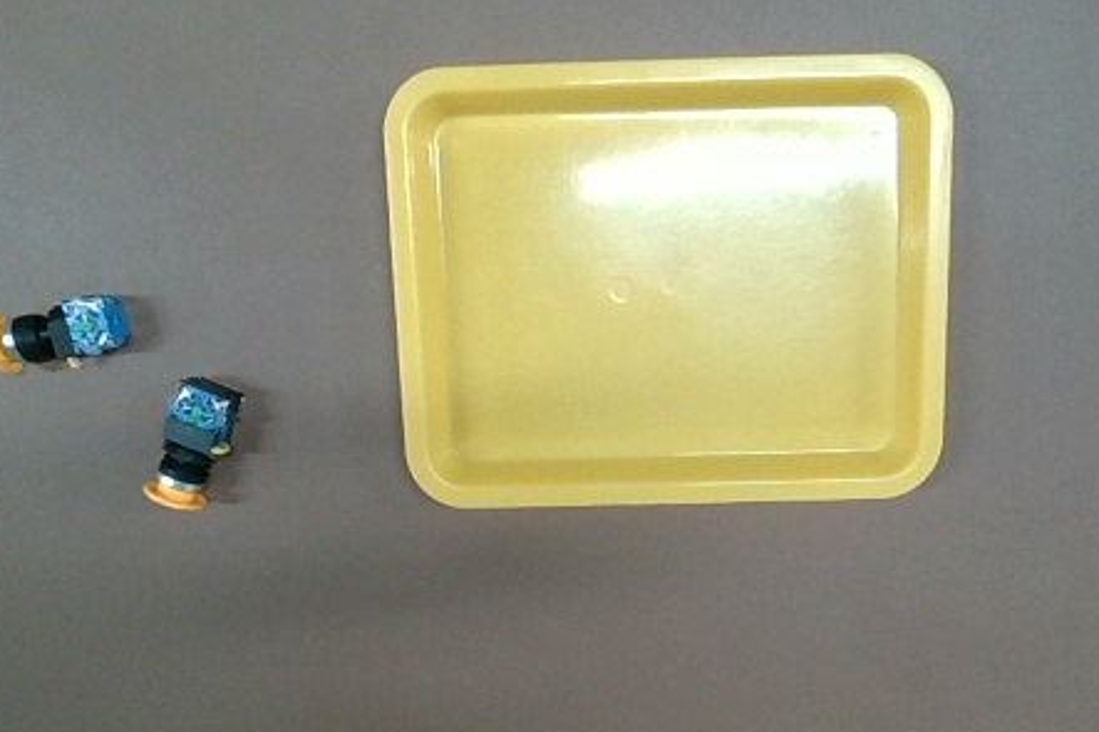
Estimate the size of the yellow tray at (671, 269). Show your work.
Actual size ≈ 32.9 cm
Opposite edges: (394, 290), (945, 274)
Size in pixels = √((945 − 394)² + (290 − 274)²) = 551 px
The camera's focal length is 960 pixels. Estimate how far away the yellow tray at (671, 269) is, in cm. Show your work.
Depth = focal length × actual size / size in pixels = 960 × 32.9 / 551 = 57.3 cm
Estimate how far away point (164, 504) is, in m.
0.634
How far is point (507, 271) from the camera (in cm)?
60.0
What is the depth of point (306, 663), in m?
0.652
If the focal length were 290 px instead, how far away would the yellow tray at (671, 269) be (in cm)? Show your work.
Depth = focal length × actual size / size in pixels = 290 × 32.9 / 551 = 17.3 cm
